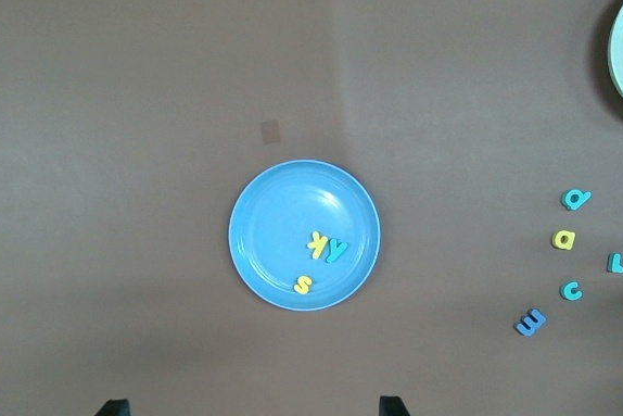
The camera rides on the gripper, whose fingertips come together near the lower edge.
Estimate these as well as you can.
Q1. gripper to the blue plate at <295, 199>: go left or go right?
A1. right

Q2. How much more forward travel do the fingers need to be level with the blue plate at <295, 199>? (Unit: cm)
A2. ~40.6 cm

